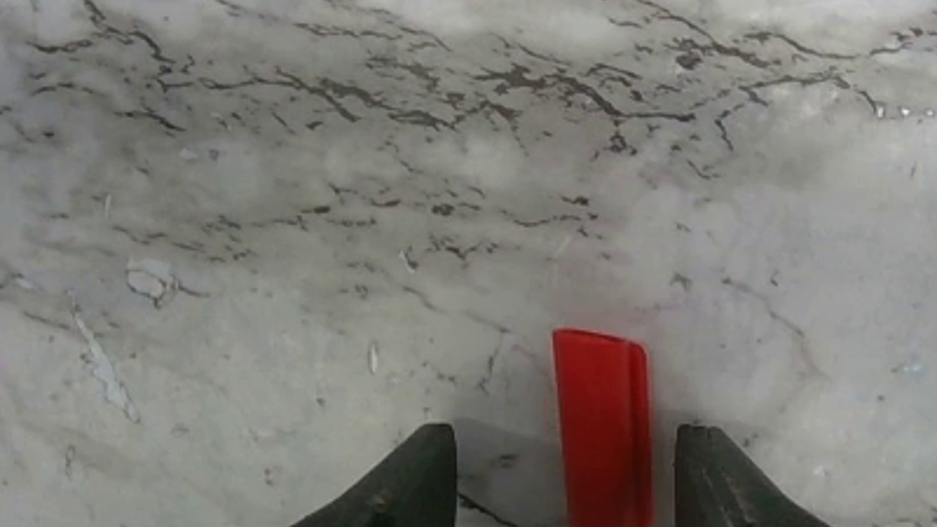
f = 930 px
How far should you strafe to line up with the small red plastic cap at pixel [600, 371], in inches? Reply in plain English. -> 0.2 inches right to line up with the small red plastic cap.
